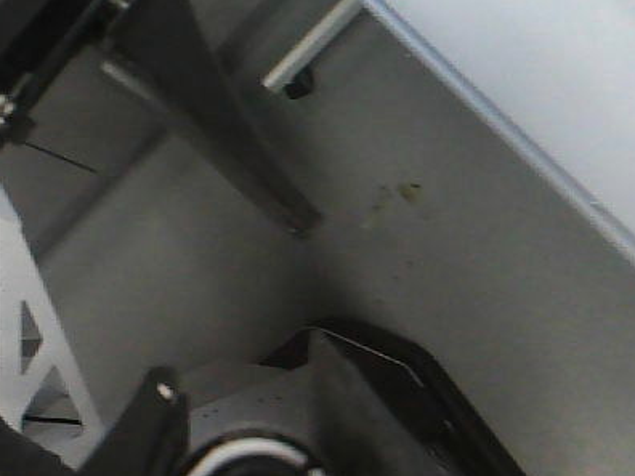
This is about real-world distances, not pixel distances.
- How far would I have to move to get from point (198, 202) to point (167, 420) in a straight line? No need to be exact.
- About 122 centimeters
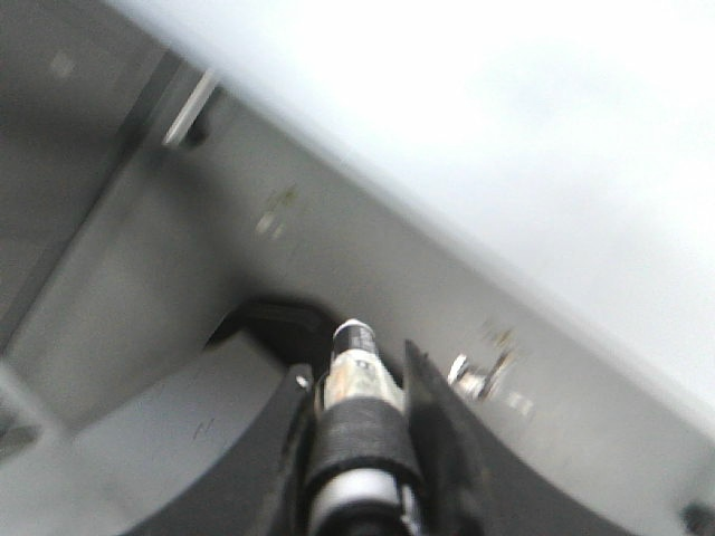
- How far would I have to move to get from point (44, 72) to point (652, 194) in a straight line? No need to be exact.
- About 98 centimeters
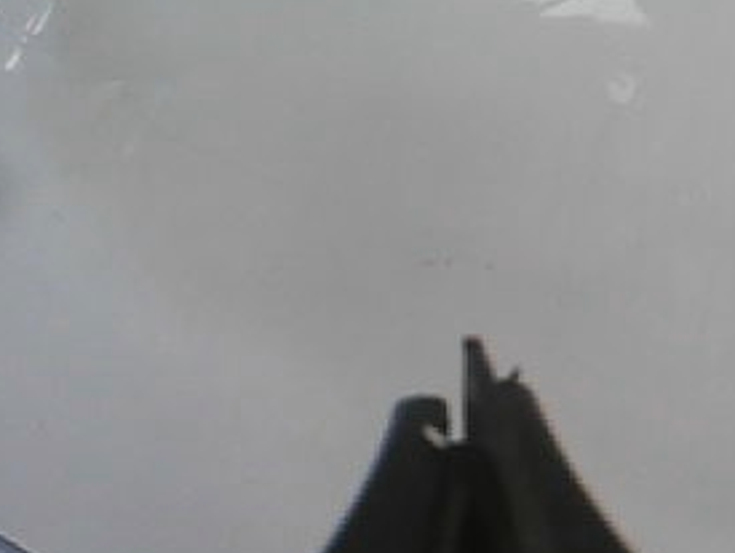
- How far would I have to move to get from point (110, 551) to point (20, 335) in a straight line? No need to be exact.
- About 11 centimeters
